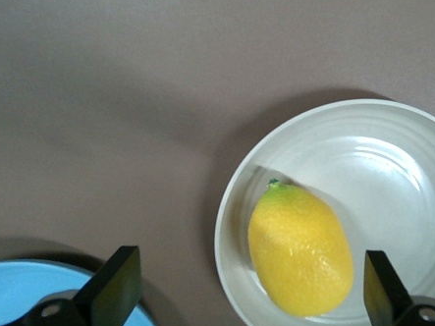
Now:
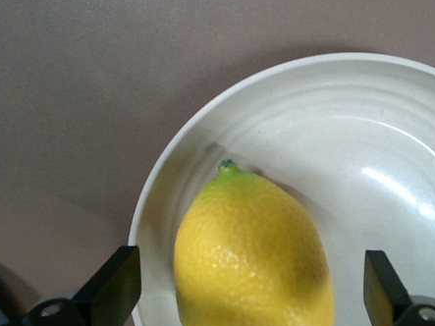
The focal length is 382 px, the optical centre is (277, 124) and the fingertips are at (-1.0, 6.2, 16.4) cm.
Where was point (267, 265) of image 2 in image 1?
[313, 244]
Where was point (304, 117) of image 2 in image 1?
[317, 140]
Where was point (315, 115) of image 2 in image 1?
[324, 137]
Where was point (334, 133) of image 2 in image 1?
[338, 148]
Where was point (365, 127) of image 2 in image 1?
[359, 141]
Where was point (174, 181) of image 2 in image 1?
[236, 194]
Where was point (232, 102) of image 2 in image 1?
[270, 140]
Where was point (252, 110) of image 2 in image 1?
[282, 141]
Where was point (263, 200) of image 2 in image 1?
[303, 204]
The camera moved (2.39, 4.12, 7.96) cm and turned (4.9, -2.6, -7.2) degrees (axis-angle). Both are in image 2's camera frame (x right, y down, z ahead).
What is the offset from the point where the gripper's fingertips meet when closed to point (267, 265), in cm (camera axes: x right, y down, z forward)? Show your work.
In image 1: (313, 244)
Lens distortion: small
With the camera's turn undone = (313, 244) rotated by (-4.9, 2.6, 7.2) degrees = (314, 286)
Shift in x = 314 - 267 = 47 px
Pixels from centre = 314 - 277 = 37 px
Depth = (focal length × move right - pixels from centre × move ahead) / shift = (382 × 2.39 - 37 × 7.96) / 47 = (912.98 - 294.52) / 47 = 618.46 / 47 = 13.2 cm
Right of the camera = (x - centre x) × depth / focal length = (267 - 277) × 13.2 / 382 = -0.3 cm
Down from the camera = (y - centre y) × depth / focal length = (265 - 124) × 13.2 / 382 = 4.9 cm
Offset = (right, down, depth) - fingertips = (-0.3, 4.9, 13.2) - (-1.0, 6.2, 16.4) = (0.7, -1.3, -3.2) cm
Would closing now pinch that exact spot? maybe
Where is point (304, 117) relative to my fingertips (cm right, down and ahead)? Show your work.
In image 1: (317, 140)
Lens distortion: small
With the camera's turn undone = (317, 140) rotated by (-4.9, 2.6, 7.2) degrees = (331, 179)
Shift in y = 179 - 117 = 62 px
Pixels from centre = 179 - 124 = 55 px
Depth = (focal length × move down - pixels from centre × move ahead) / shift = (382 × 4.12 - 55 × 7.96) / 62 = (1573.84 - 437.8) / 62 = 1136.04 / 62 = 18.3 cm
Right of the camera = (x - centre x) × depth / focal length = (304 - 277) × 18.3 / 382 = 1.3 cm
Down from the camera = (y - centre y) × depth / focal length = (117 - 124) × 18.3 / 382 = -0.3 cm
Offset = (right, down, depth) - fingertips = (1.3, -0.3, 18.3) - (-1.0, 6.2, 16.4) = (2.3, -6.5, 1.9) cm
Would closing now pinch that exact spot? no
